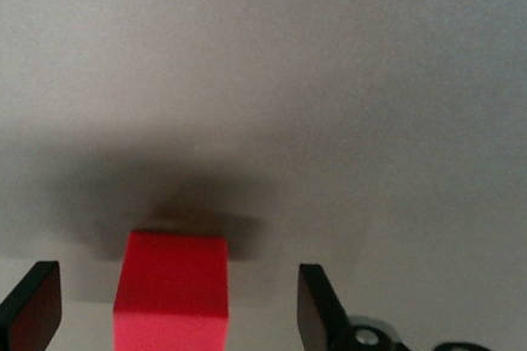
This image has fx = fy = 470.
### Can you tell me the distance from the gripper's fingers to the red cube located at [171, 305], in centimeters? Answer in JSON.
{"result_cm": 2.5}

